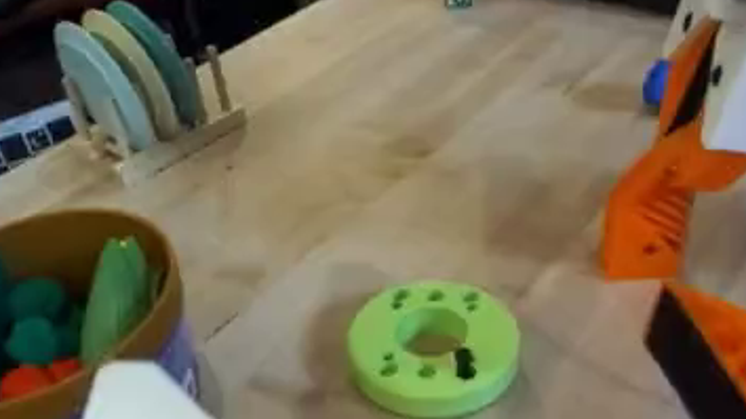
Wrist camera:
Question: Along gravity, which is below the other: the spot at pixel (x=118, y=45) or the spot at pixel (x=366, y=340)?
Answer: the spot at pixel (x=366, y=340)

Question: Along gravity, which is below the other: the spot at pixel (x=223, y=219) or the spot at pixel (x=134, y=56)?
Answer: the spot at pixel (x=223, y=219)

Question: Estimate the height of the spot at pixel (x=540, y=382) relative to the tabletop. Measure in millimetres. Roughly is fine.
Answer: about 0 millimeters

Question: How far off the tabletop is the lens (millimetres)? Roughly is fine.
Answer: about 293 millimeters

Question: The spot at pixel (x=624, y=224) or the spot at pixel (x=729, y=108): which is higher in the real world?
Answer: the spot at pixel (x=729, y=108)

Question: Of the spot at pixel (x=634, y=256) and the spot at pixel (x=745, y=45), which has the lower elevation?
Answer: the spot at pixel (x=634, y=256)

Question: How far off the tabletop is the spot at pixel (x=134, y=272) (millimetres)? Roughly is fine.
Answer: about 94 millimeters

